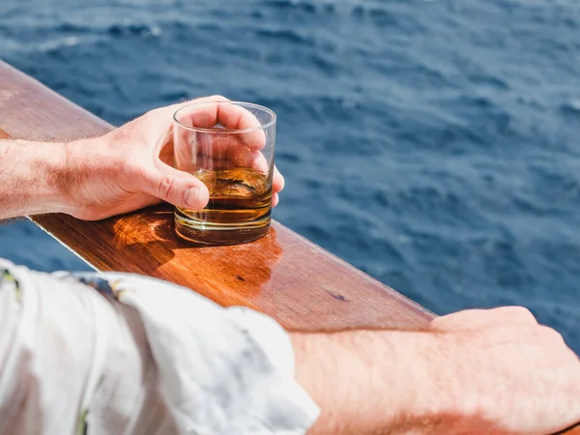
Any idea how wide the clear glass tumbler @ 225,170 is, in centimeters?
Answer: Something like 7.2 cm.
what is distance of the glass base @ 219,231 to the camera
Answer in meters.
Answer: It's 1.111 m away.
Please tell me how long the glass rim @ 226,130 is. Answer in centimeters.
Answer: Roughly 7.7 cm at its longest.
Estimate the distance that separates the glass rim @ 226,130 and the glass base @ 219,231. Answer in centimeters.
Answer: That's roughly 7.7 cm.
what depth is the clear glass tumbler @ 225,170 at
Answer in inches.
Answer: It's 44.3 in away.
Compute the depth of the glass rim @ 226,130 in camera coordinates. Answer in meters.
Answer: 1.107 m.
